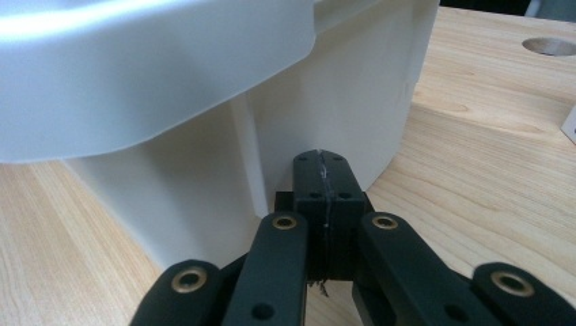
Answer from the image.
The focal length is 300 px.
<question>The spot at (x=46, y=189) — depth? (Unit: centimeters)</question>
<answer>20.8 centimeters.</answer>
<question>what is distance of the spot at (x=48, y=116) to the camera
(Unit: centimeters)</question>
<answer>4.4 centimeters.</answer>
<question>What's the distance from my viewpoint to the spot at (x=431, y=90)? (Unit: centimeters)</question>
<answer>26.6 centimeters.</answer>
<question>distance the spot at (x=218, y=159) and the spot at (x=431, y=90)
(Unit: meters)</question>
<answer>0.249 meters.</answer>
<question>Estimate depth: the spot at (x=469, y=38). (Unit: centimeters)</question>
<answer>34.0 centimeters.</answer>
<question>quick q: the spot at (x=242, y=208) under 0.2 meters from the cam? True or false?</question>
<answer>True.</answer>
